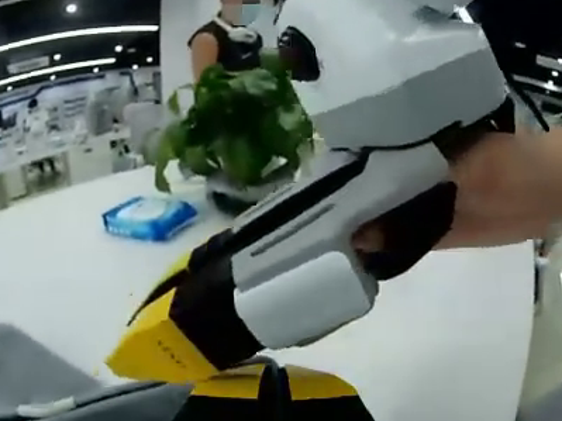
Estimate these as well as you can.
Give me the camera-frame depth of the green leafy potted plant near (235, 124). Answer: Roughly 49.0 cm.
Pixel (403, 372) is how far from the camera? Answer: 23.1 cm or so.
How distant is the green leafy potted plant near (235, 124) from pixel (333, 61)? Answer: My estimate is 43.1 cm.
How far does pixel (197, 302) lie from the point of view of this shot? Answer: That's 7.7 cm.
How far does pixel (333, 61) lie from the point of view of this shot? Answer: 8.1 cm, roughly.
